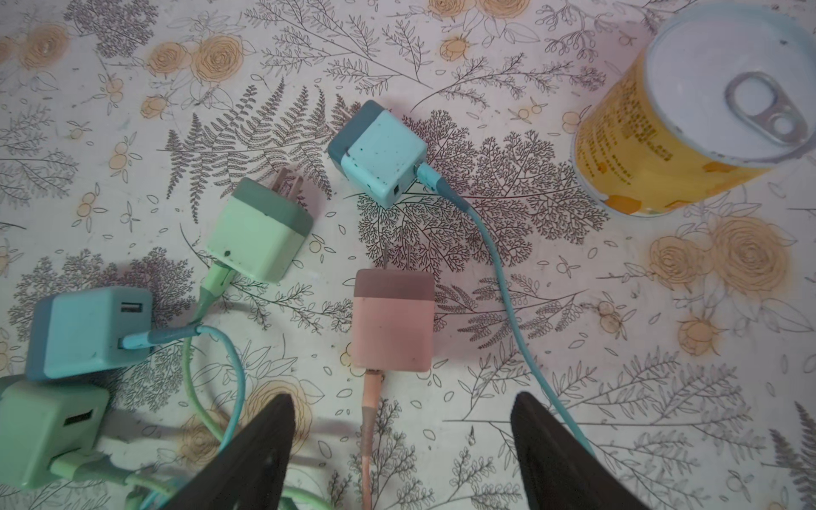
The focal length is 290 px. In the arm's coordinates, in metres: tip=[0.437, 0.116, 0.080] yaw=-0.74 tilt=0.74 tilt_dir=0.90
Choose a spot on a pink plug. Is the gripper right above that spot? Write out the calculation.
Pink plug: pixel (393, 325)
Going straight down, the gripper lands at: (407, 379)
Error right in the picture ≈ -0.006 m
Error up in the picture ≈ 0.027 m
Picture right, in the arm's axes = (cos(yaw), sin(yaw)) = (cos(-0.74), sin(-0.74)) = (0.738, -0.674)
Picture up, in the arm's axes = (-sin(yaw), cos(yaw)) = (0.674, 0.738)
Move = error right × picture right + error up × picture up = -0.006 × (0.738, -0.674) + 0.027 × (0.674, 0.738) = (0.014, 0.024) m
New position = tip + move = (0.437, 0.116) + (0.014, 0.024) = (0.451, 0.140) m
Length of the move = √(0.014² + 0.024²) = 0.028 m
Lined up (within 0.02 m)? 0.028 ≥ 0.02, so no
